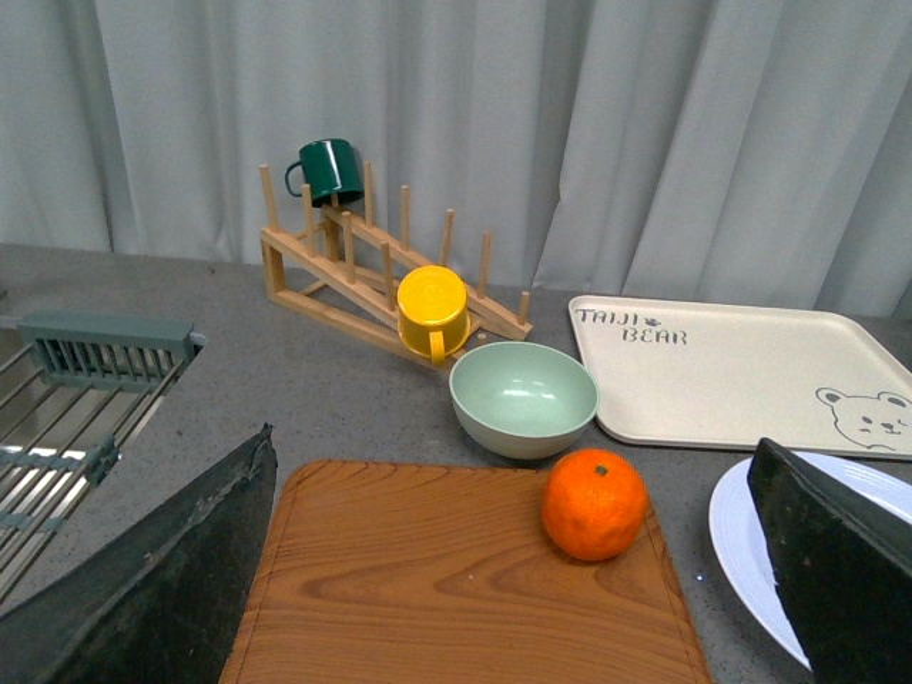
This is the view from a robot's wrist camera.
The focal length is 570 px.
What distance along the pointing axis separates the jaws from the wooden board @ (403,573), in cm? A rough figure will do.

19 cm

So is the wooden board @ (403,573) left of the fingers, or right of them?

left

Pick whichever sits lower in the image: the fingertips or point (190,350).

the fingertips

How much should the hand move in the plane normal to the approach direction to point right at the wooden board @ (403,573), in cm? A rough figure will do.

left by 5 cm, then down by 27 cm

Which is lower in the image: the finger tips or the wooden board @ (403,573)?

the wooden board @ (403,573)

